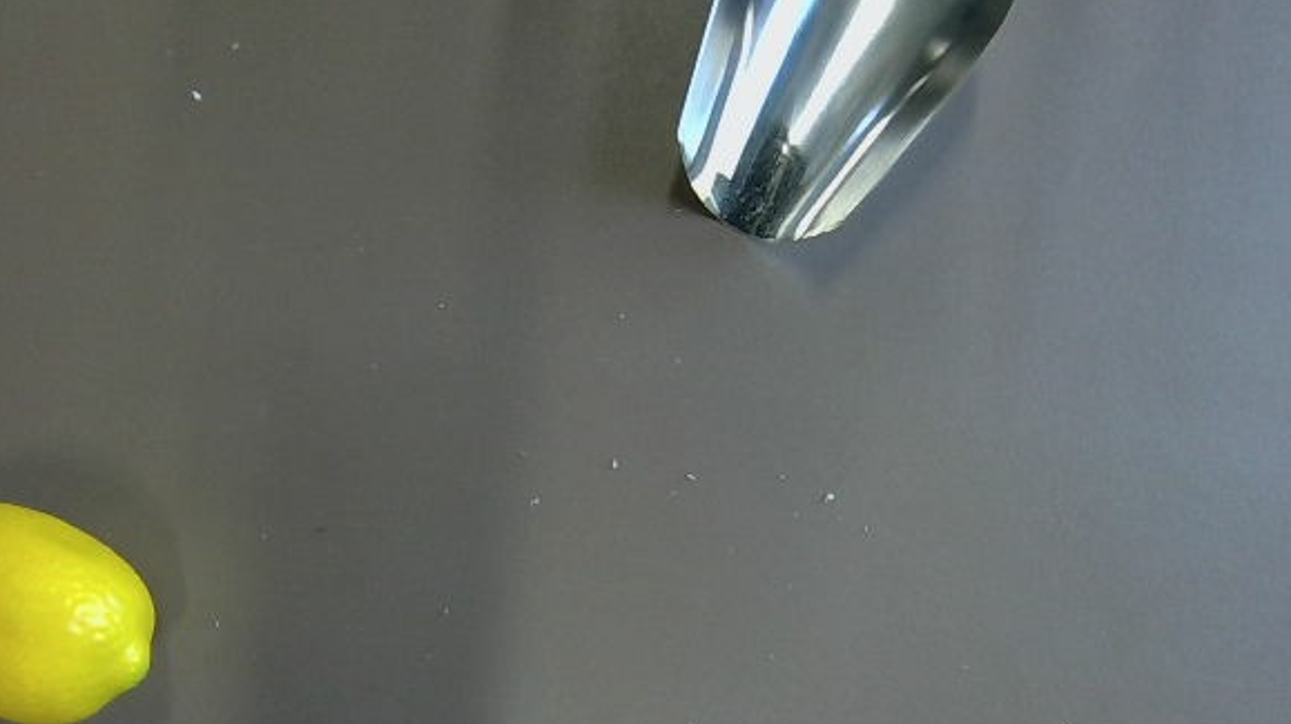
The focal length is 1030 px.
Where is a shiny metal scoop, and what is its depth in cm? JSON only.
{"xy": [850, 23], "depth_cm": 35.2}
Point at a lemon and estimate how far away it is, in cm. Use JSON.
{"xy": [41, 609], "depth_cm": 31.8}
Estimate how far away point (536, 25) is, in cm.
37.2
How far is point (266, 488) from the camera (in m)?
0.370
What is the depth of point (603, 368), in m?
0.371
